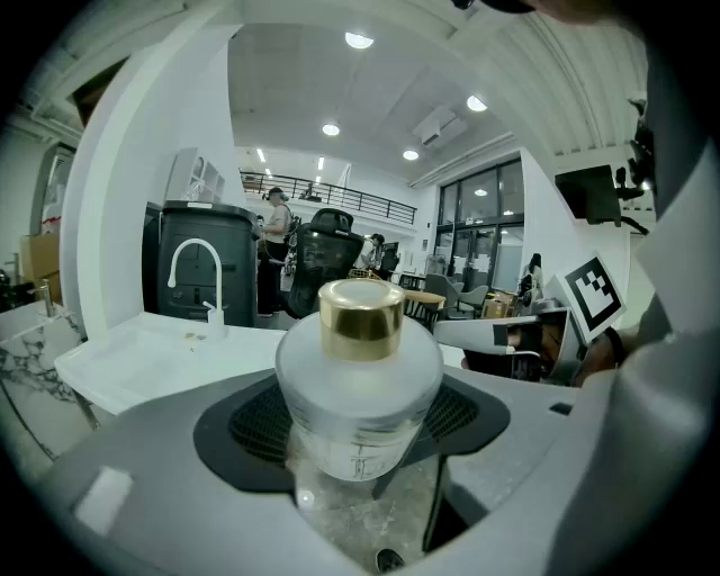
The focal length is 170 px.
<question>How far away from the viewer does the bottle at (358, 370) sit, in meters?</question>
<answer>0.05 meters</answer>
<question>Compare the depth of the spot at (492, 307) and the spot at (429, 224). Which is farther?</question>
<answer>The spot at (429, 224)</answer>
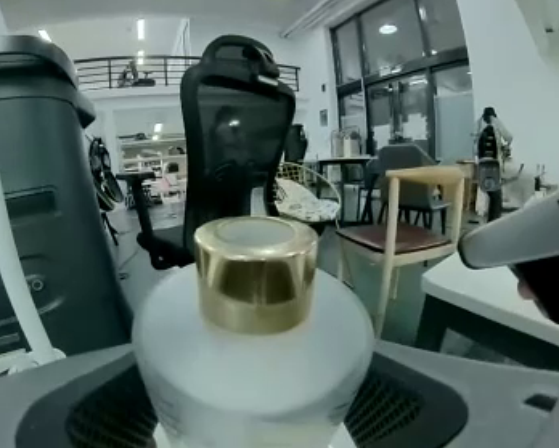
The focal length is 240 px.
<question>How far away from the viewer does the frosted white bottle at (251, 373) sit, in meters?</question>
<answer>0.06 meters</answer>
<question>Compare the depth of the spot at (317, 63) and the spot at (118, 50). Which is farther?</question>
<answer>The spot at (317, 63)</answer>
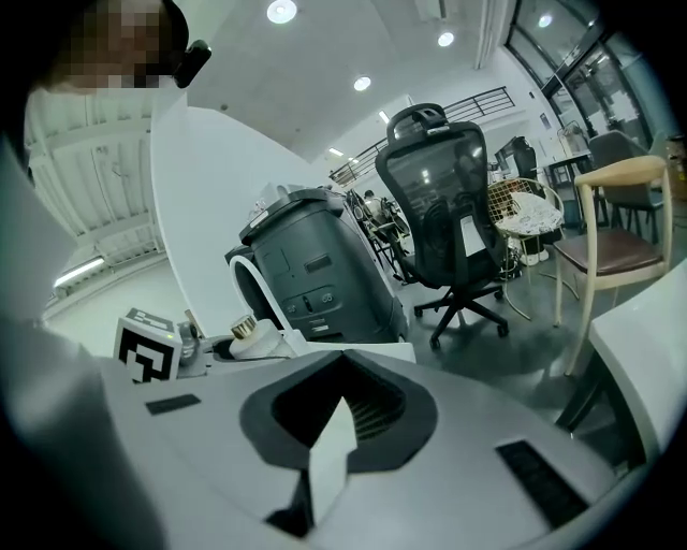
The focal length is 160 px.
<question>How far away from the viewer does the spot at (368, 139) sit, in meters?</question>
<answer>4.52 meters</answer>
<question>Compare the depth of the bottle at (254, 333) and the black office chair at (452, 215). Which is farther?</question>
<answer>The black office chair</answer>
